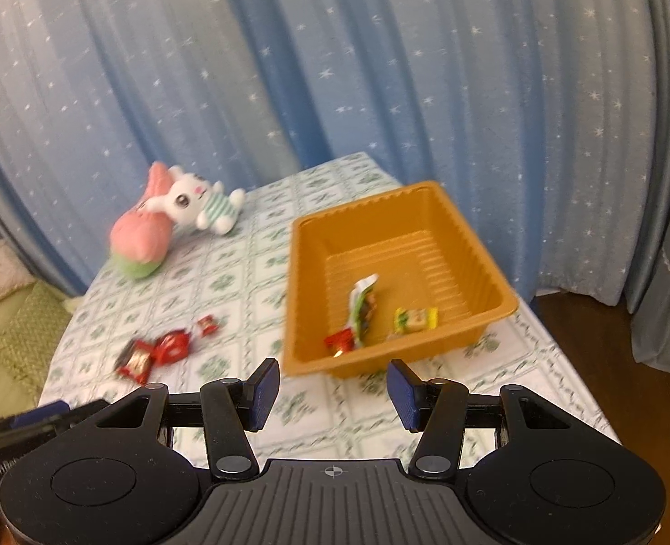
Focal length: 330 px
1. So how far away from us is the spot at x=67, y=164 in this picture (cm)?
87.1 centimeters
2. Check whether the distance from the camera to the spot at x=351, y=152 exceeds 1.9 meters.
nope
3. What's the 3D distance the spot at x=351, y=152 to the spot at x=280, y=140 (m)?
0.196 meters
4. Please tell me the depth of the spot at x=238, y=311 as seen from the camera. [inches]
18.4 inches
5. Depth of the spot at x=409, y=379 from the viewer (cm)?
10.7 centimeters
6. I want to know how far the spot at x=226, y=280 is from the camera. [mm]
537 millimeters
